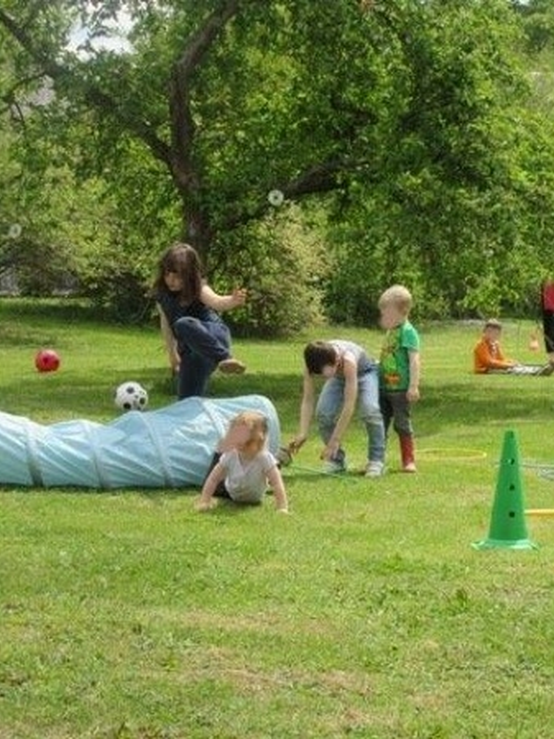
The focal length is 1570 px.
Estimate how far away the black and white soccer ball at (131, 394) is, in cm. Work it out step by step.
Opposite edges: (114, 396), (148, 396)
Real span: about 28.5 cm
Apparent span = 148 - 114 = 34 px
Depth = focal length * real span / apparent span = 1570 * 28.5 / 34 = 1316.0 cm
